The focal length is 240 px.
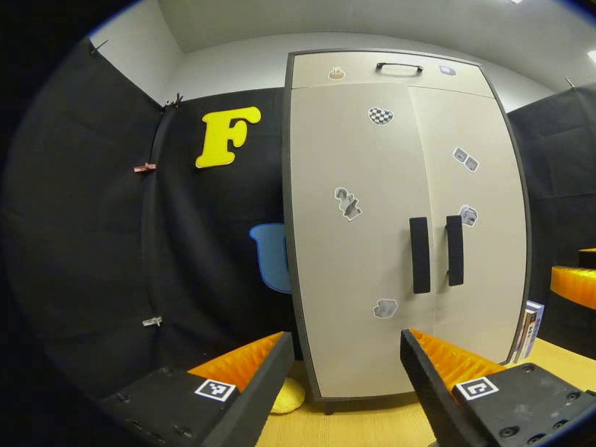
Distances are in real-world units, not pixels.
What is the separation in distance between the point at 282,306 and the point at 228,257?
0.31 metres

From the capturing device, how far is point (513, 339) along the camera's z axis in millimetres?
306

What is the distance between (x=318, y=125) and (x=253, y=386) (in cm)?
47.4

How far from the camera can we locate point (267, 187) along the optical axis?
3.158 ft

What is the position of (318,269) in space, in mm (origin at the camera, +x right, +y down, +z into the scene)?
(35, 97, 421)

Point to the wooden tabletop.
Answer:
[361, 437]

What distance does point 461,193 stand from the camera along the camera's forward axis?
369mm

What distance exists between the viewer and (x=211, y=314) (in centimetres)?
88.6

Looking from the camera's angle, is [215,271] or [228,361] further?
[215,271]

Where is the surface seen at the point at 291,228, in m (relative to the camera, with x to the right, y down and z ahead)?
(-0.013, 0.012, 0.437)

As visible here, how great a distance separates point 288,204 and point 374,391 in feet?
1.69

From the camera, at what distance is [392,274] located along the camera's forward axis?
1.286 ft

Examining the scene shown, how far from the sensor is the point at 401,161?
399 mm

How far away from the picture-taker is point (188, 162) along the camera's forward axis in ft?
3.16

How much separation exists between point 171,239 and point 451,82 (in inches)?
45.61

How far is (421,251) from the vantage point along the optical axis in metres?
0.35

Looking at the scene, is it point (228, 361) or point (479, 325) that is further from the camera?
point (479, 325)

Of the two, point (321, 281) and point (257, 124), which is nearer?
point (321, 281)

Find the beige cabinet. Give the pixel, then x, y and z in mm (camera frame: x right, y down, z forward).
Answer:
(354, 250), at (101, 56, 408)
